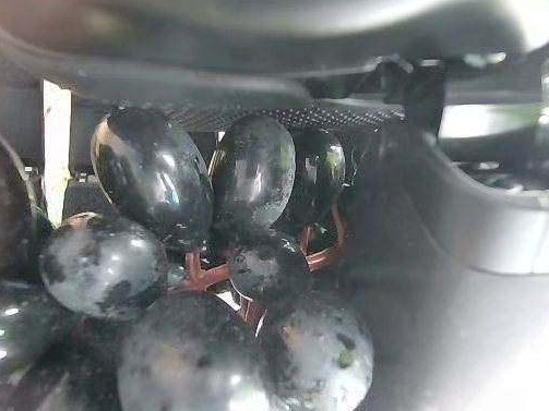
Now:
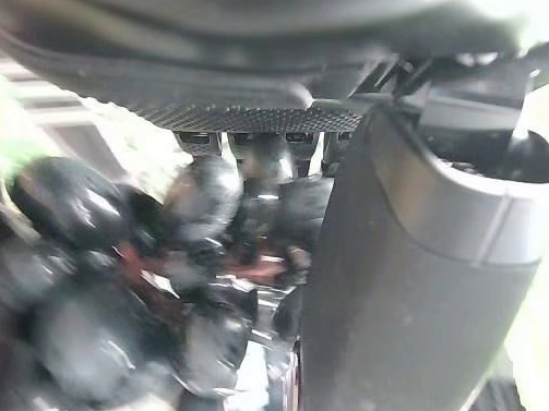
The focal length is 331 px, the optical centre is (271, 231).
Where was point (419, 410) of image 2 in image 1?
moved
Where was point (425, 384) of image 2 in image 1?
moved
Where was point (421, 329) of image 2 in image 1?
moved
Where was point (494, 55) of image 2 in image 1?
on the gripper
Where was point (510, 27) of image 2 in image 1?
on the gripper
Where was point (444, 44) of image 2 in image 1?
on the gripper
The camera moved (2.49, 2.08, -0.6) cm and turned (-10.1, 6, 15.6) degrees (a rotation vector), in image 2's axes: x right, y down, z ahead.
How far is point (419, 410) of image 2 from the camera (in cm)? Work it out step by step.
In image 1: it moved, so can't triangulate
Depth by eye ≈ 6.5 cm
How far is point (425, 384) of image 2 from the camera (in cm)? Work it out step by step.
In image 1: it moved, so can't triangulate
Depth by eye ≈ 6.1 cm
